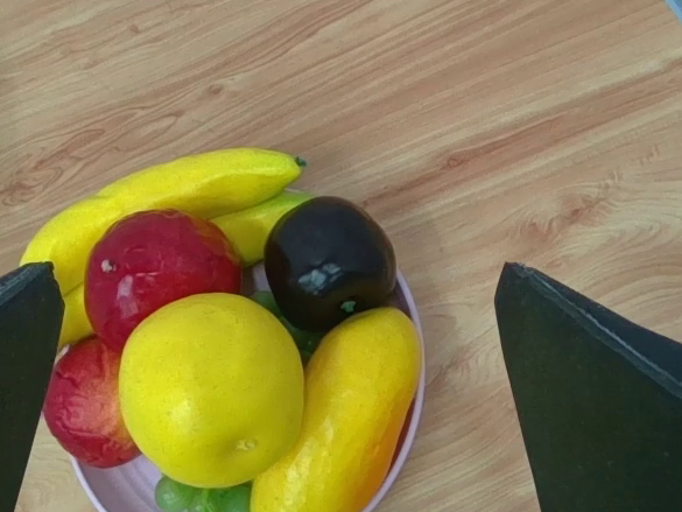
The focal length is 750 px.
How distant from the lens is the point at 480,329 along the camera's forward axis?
1.322 ft

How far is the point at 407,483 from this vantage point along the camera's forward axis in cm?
38.9

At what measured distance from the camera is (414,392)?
352 mm

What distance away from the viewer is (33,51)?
51.6 cm

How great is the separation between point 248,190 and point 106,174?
0.452ft

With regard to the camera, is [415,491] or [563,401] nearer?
[563,401]

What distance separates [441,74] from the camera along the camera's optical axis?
44.8 centimetres

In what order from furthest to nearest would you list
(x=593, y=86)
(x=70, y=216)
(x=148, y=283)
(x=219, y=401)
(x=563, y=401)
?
1. (x=593, y=86)
2. (x=70, y=216)
3. (x=148, y=283)
4. (x=219, y=401)
5. (x=563, y=401)

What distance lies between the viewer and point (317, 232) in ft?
1.159

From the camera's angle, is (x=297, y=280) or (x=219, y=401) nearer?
(x=219, y=401)

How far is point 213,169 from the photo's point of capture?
1.268ft

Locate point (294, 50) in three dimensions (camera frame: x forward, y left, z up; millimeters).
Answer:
(472, 30, 132)

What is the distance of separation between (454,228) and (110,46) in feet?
0.887

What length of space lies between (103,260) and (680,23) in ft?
1.115

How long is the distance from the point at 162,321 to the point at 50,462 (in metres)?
0.178

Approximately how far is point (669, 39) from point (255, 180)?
0.246 metres

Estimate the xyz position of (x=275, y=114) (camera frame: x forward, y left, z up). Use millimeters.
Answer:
(462, 41, 88)

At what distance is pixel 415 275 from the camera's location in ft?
1.370

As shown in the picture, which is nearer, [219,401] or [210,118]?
[219,401]

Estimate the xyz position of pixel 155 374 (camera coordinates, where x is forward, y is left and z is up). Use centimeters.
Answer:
(29.6, 7.4, -4.7)

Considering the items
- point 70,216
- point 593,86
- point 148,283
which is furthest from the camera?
point 593,86

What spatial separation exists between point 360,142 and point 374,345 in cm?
14.7

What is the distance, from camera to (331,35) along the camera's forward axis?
0.470 metres
